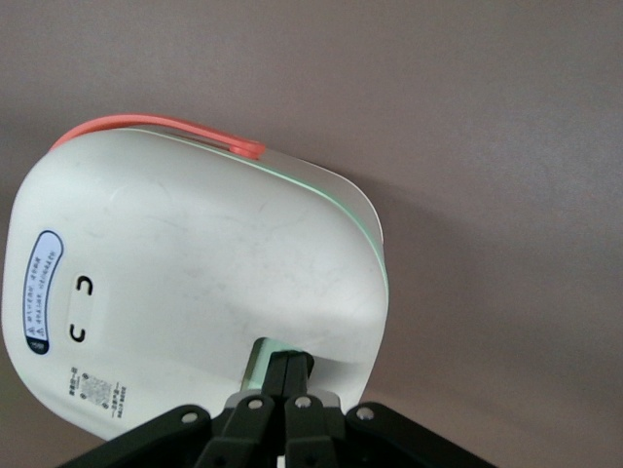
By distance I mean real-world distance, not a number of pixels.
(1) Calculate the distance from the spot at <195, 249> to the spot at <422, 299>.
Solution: Just about 23.3 cm.
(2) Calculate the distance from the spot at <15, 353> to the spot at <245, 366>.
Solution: Just about 12.1 cm.
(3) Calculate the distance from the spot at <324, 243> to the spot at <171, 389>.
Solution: Just about 9.6 cm.
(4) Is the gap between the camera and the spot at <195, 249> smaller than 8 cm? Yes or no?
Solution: no
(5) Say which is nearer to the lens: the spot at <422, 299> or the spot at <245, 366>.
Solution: The spot at <245, 366> is nearer the lens.
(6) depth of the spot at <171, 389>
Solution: Close to 16.6 cm.
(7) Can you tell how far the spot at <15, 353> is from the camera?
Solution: The depth is 18.2 cm.
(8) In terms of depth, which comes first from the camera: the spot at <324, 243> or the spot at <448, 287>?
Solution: The spot at <324, 243> is nearer.
